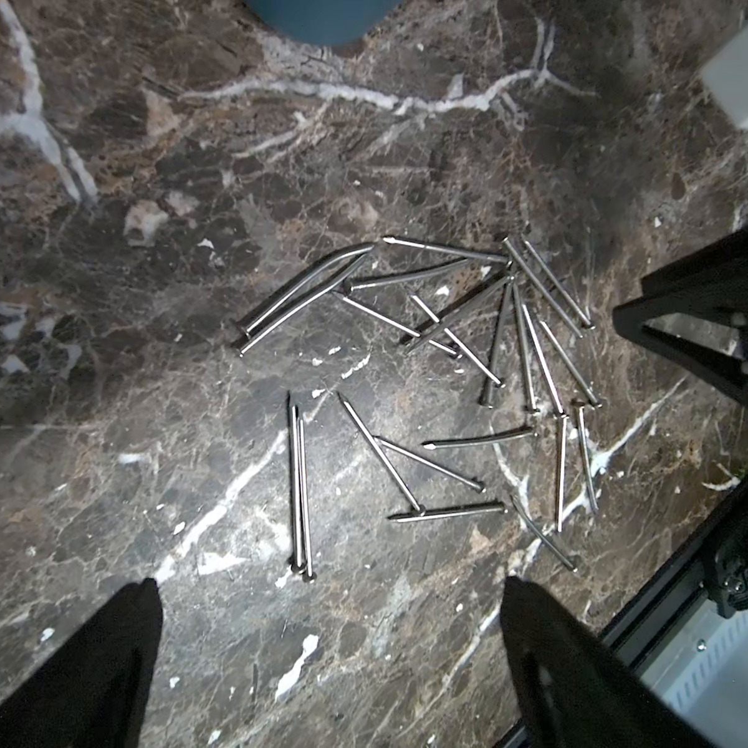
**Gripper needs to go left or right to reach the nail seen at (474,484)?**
Confirmed: right.

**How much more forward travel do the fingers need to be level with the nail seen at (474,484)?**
0.112 metres or so.

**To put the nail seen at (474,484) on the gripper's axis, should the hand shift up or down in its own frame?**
Shift down.

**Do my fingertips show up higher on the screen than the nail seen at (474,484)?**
No.

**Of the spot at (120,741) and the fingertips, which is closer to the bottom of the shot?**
The spot at (120,741) is nearer the bottom of the shot than the fingertips.

